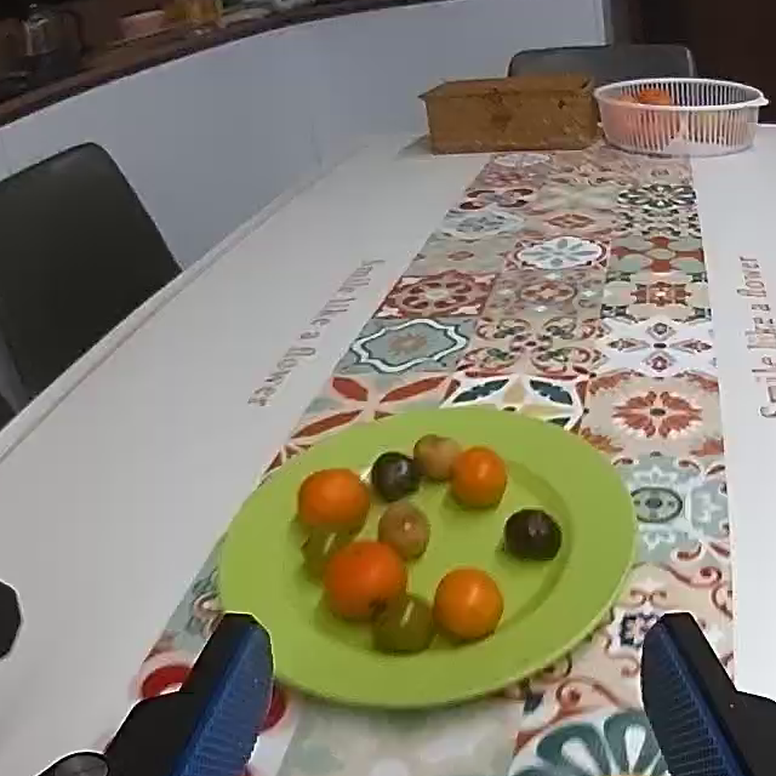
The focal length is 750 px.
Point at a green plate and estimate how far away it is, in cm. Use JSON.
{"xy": [557, 600], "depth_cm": 34.1}
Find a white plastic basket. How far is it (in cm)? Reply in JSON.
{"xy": [712, 114], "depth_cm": 94.6}
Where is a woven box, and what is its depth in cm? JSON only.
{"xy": [543, 108], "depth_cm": 103.9}
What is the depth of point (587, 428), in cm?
47.4
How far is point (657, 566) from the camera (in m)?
0.368
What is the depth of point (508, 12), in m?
1.813
